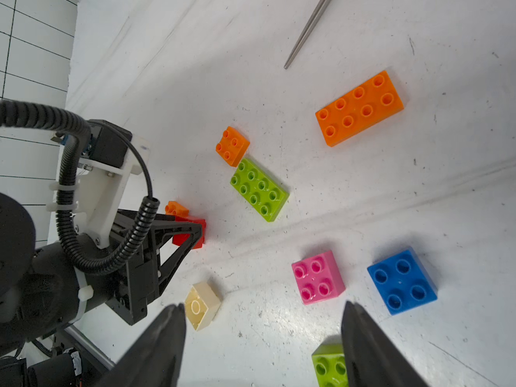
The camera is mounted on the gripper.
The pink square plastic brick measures 4 cm across.
